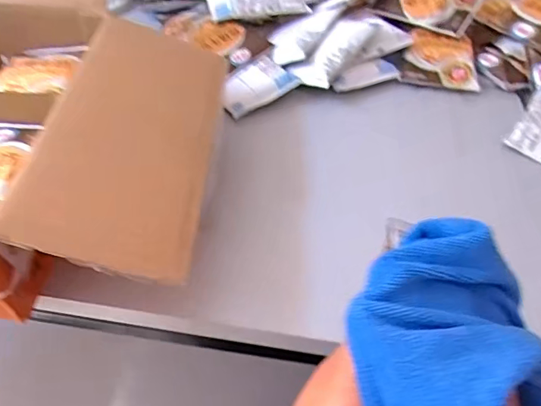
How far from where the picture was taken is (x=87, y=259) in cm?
30.4

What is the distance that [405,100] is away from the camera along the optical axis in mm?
610

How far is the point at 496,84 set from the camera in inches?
25.11

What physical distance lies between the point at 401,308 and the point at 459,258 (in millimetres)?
40

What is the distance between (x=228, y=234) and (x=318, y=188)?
4.95 inches

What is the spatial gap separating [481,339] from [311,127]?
1.290 feet

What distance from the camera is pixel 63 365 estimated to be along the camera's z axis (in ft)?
4.11

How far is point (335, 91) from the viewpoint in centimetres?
59.8

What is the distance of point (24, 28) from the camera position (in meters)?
0.53

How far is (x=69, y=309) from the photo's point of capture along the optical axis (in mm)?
384

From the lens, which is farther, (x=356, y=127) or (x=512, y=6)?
(x=512, y=6)

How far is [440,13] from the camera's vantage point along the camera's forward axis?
65.1cm

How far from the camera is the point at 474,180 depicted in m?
0.52

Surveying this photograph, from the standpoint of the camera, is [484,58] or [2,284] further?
[484,58]

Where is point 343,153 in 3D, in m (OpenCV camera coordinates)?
(0.082, -0.056, 0.541)

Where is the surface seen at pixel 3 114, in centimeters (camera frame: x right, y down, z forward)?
(-24.6, -8.2, 42.1)

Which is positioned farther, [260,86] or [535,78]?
[535,78]

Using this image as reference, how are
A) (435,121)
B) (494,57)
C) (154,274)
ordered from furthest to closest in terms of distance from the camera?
(494,57) > (435,121) > (154,274)

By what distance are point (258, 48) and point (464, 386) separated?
1.691ft

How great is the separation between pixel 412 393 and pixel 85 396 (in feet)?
4.29

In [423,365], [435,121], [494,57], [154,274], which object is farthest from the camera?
[494,57]

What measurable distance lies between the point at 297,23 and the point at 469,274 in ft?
1.62

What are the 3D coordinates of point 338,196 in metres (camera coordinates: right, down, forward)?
(0.072, -0.007, 0.504)
